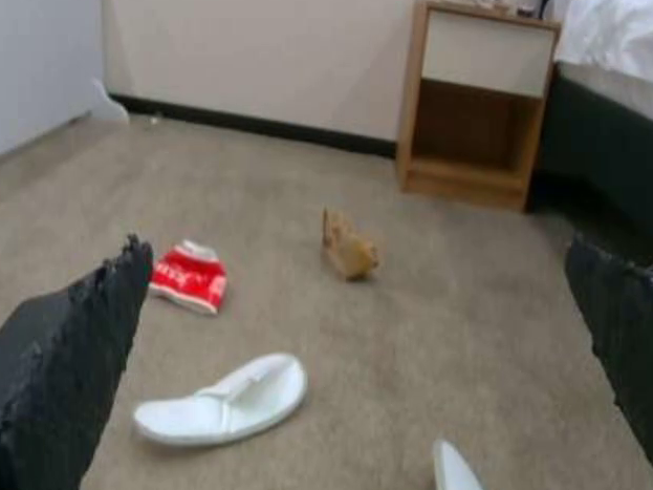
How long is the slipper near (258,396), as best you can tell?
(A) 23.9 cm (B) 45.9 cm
(A)
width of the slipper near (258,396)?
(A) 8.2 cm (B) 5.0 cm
(A)
